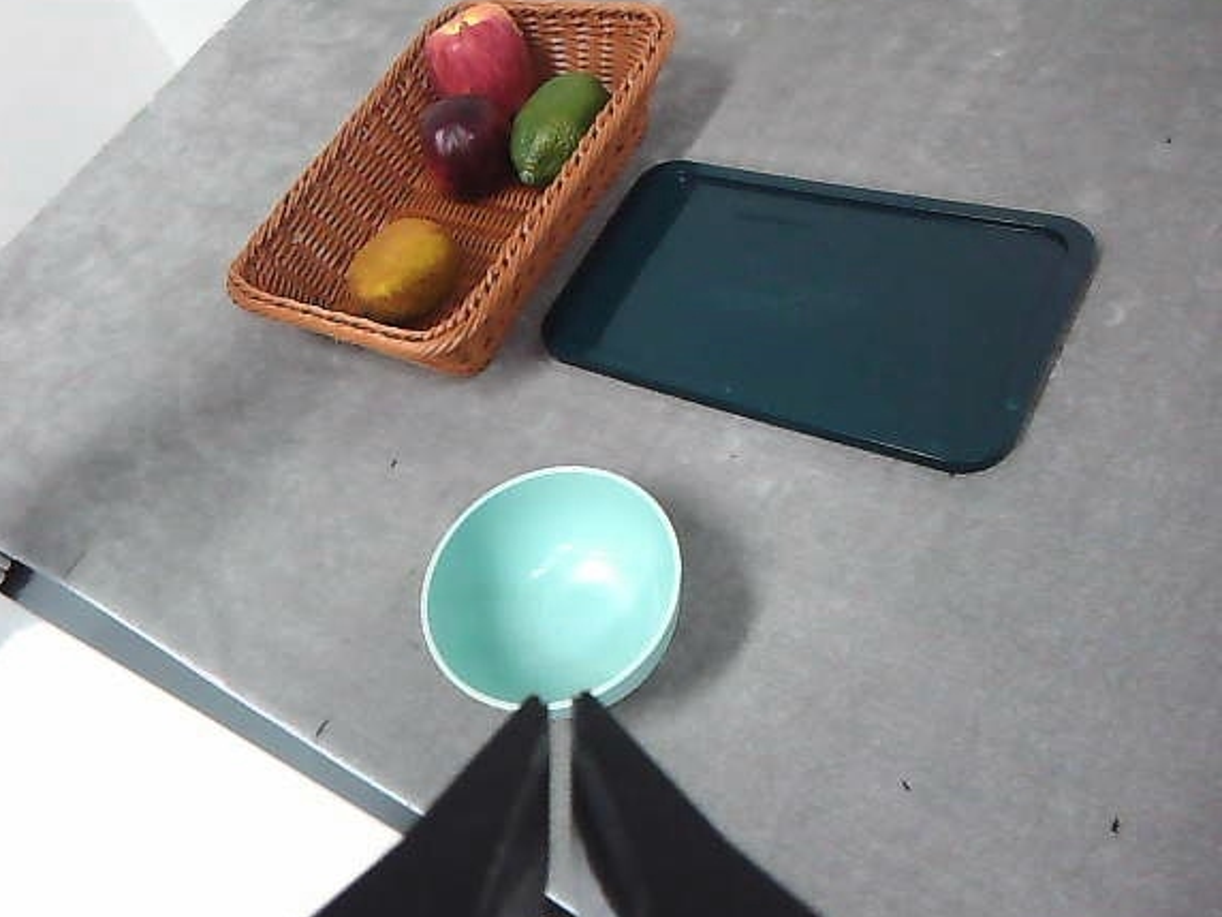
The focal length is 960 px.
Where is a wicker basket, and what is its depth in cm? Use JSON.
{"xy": [370, 178], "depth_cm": 65.2}
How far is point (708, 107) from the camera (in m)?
0.641
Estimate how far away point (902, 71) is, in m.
0.606
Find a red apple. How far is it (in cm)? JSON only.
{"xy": [475, 54], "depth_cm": 62.3}
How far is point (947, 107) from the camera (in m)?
0.577
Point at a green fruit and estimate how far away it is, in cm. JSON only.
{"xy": [560, 112], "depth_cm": 58.7}
